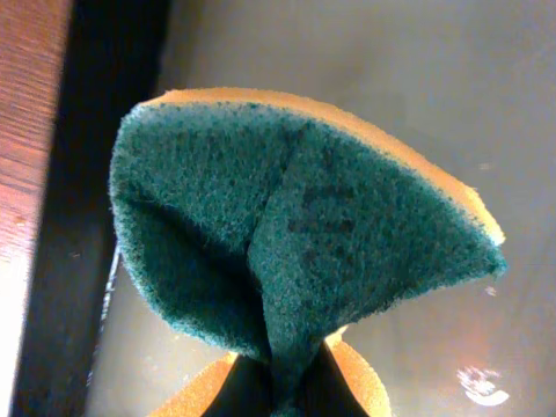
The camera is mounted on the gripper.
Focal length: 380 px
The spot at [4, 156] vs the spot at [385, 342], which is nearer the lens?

the spot at [385, 342]

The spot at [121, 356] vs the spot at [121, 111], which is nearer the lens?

the spot at [121, 111]

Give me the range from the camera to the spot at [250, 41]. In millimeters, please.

127 millimeters

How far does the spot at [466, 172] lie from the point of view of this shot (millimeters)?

120 millimeters

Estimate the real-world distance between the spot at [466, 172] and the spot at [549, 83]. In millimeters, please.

35 millimeters

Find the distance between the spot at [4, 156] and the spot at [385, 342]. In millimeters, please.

171 millimeters

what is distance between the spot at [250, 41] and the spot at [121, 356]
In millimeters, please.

136 millimeters

